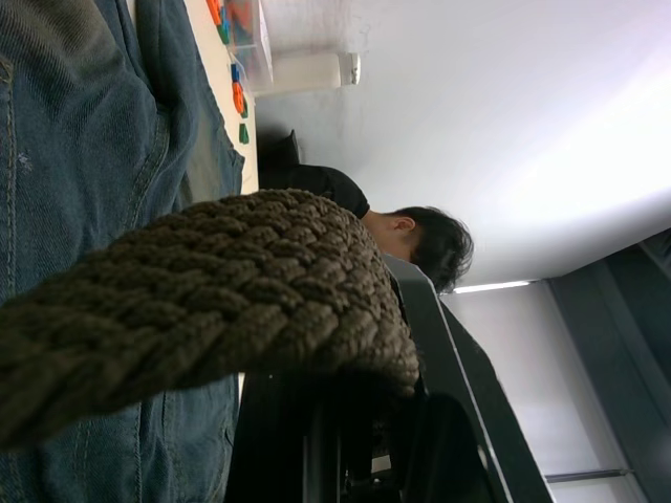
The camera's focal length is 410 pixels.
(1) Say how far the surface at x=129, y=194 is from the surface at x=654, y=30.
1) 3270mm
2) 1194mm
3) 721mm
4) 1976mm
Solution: 2)
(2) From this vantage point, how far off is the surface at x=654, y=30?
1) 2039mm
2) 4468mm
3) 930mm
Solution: 3)
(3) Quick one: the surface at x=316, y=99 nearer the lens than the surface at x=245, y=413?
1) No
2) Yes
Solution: 1)
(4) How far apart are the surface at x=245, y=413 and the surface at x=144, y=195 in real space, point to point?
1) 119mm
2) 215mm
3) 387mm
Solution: 2)
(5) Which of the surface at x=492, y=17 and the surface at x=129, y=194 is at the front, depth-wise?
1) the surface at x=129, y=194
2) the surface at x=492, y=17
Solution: 1)
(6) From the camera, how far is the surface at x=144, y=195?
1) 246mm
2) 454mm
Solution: 1)
